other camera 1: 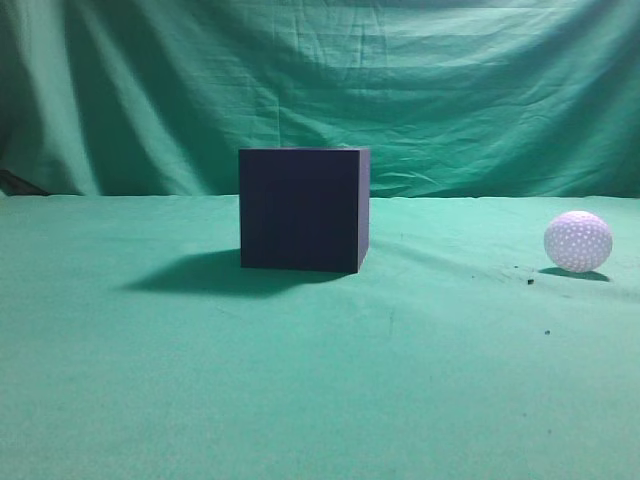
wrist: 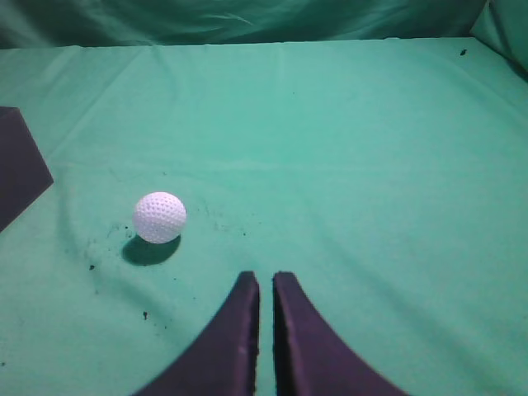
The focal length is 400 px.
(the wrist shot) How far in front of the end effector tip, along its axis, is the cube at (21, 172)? 23 cm
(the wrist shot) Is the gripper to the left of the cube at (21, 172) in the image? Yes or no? no
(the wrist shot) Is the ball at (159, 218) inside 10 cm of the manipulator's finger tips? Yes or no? no
